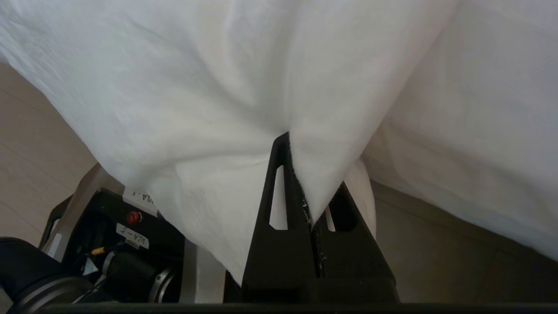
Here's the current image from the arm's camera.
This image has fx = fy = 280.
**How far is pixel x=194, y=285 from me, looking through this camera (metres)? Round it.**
Depth: 0.58 m.

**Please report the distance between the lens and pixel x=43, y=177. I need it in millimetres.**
Depth: 1178 mm.

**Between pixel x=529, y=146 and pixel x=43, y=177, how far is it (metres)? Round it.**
It comes to 1.53 m.

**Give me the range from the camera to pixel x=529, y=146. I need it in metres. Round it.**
0.13 m, roughly.

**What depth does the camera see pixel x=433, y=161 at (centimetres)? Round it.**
Close to 16 cm.

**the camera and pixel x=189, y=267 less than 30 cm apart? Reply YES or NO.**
NO

